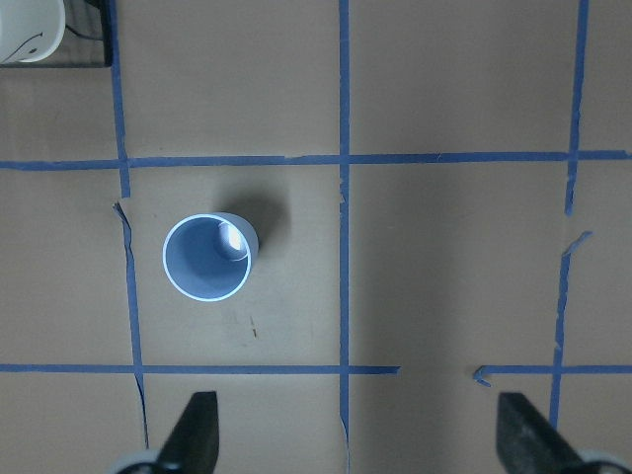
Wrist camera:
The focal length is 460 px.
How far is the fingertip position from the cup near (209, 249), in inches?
About 14.3 inches straight-line.
